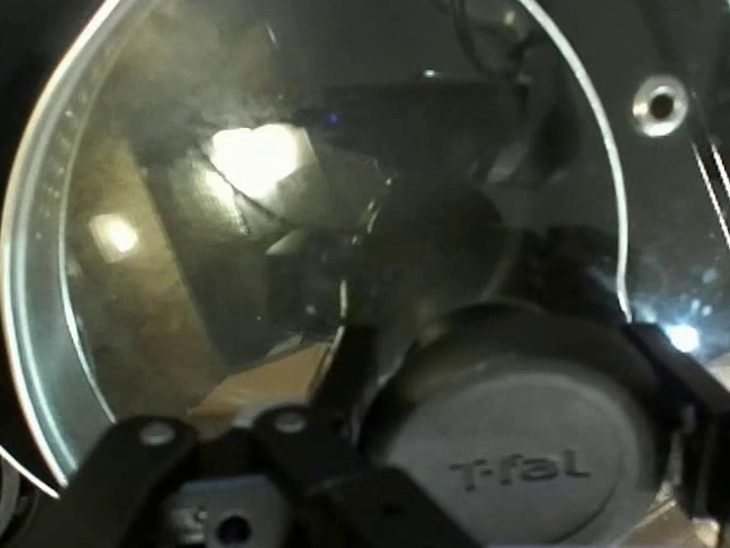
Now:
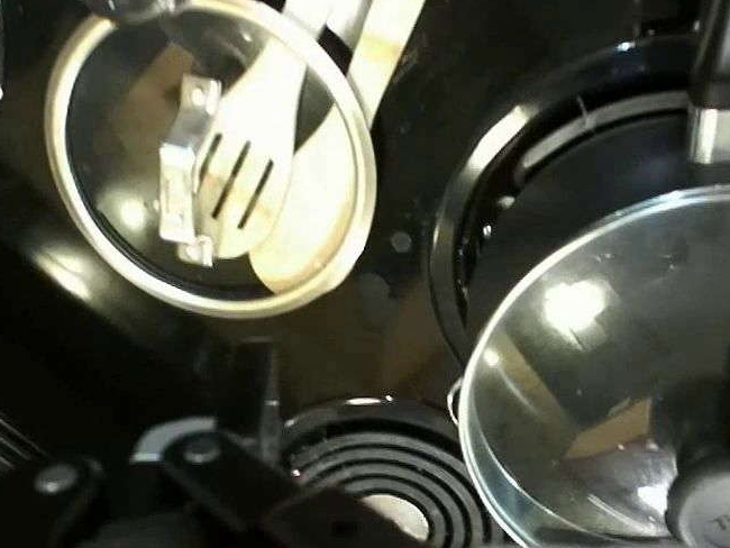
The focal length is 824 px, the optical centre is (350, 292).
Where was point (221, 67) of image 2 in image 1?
out of view
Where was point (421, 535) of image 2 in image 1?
out of view
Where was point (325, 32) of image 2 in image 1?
out of view
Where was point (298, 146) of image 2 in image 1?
out of view
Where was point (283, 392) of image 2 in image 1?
out of view
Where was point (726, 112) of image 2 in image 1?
out of view
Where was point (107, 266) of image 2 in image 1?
out of view
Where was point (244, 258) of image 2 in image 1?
out of view
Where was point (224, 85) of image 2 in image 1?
out of view
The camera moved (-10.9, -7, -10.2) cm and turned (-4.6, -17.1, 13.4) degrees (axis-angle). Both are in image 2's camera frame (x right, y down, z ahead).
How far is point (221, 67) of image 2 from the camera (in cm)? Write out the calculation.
In image 1: out of view, so can't triangulate
Depth by eye: about 39.6 cm
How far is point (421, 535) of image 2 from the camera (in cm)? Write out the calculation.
In image 1: out of view, so can't triangulate
Depth by eye: about 52.1 cm
